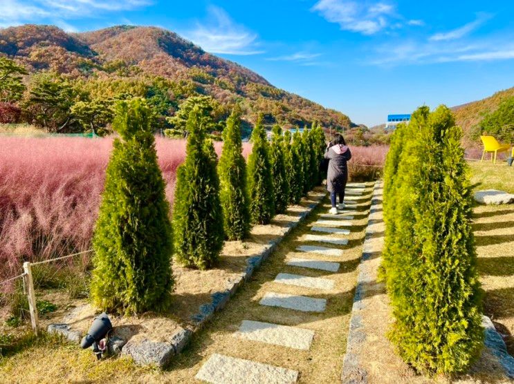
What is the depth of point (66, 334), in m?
2.77
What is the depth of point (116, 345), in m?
2.58
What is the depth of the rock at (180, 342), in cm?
271.1
